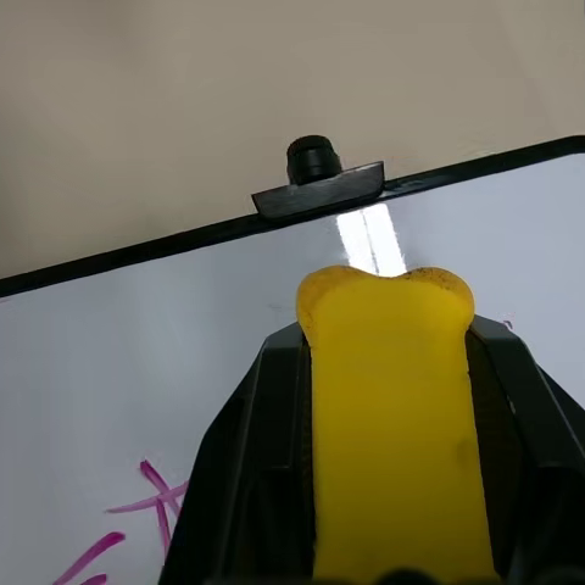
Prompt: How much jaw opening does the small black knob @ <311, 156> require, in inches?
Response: About 0.5 inches

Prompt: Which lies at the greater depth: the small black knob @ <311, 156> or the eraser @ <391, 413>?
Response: The small black knob

